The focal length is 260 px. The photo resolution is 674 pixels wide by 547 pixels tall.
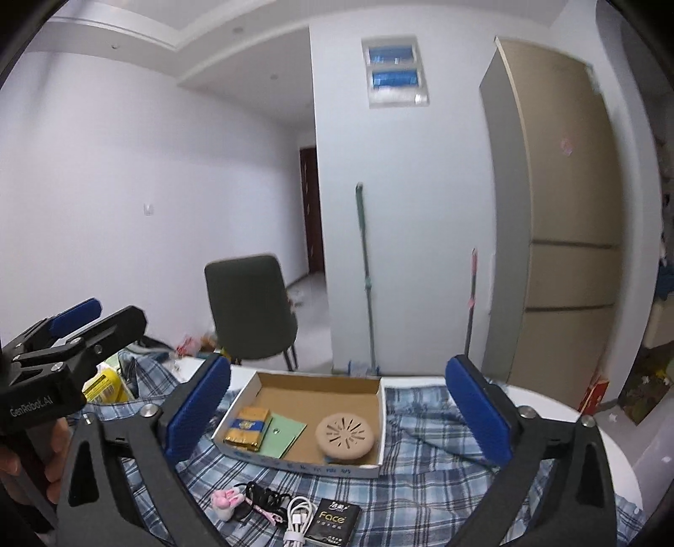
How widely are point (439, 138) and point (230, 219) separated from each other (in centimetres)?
212.9

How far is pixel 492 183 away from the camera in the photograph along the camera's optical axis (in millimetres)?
1085

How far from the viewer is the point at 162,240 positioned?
1.66 meters

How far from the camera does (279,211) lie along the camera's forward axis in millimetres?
3457

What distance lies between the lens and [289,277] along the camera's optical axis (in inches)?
149.75

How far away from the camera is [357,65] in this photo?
3.581 feet

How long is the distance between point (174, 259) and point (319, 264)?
274.0 centimetres

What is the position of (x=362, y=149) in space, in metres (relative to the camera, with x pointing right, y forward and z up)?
(0.139, 1.243, 0.700)

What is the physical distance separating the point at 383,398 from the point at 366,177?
1169 millimetres

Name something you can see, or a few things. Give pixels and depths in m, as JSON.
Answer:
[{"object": "checked cloth", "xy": [421, 463], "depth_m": 0.282}, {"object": "cardboard box", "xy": [381, 420], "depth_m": 0.348}]

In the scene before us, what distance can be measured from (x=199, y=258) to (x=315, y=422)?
2.12 m

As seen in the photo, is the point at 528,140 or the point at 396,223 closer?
the point at 528,140

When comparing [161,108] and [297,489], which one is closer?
[297,489]

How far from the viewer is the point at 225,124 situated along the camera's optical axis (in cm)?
218.5

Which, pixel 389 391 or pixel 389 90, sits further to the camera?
pixel 389 90

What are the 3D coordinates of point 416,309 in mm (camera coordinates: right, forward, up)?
(449, 1391, -158)

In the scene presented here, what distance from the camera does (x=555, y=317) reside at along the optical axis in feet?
2.37

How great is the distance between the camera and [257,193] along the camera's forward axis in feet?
9.58
